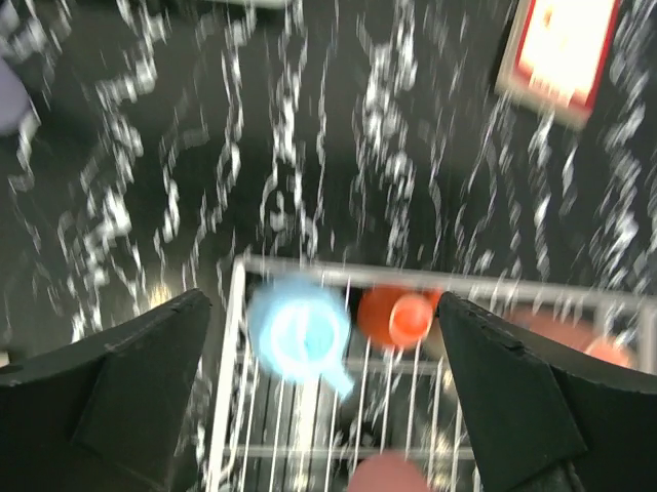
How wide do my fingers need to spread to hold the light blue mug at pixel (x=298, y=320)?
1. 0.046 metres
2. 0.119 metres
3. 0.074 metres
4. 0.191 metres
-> 3
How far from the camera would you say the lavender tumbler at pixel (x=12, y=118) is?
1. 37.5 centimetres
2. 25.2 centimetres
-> 1
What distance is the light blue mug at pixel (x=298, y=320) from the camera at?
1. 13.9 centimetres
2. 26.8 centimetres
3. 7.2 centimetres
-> 2
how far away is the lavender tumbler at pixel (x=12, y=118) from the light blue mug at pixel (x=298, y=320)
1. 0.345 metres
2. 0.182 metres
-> 1
